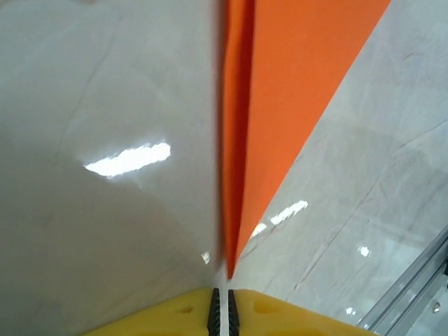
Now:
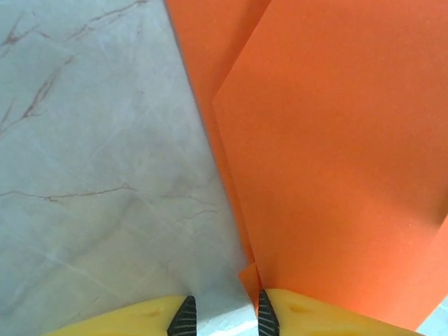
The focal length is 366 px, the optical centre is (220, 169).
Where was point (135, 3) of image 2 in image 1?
out of view
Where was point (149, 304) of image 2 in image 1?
on the gripper
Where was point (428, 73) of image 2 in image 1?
out of view
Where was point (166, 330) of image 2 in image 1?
on the gripper
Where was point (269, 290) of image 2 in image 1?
on the gripper
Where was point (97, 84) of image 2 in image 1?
out of view
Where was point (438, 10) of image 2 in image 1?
out of view
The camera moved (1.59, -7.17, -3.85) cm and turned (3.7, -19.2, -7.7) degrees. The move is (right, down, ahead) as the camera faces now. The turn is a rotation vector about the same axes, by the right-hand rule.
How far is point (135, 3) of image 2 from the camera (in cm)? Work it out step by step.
Same point in image 1: out of view, so can't triangulate
Estimated depth ~ 6.5 cm
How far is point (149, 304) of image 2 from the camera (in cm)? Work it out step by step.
Same point in image 1: it moves with the camera, so can't triangulate
Estimated depth ~ 8.0 cm
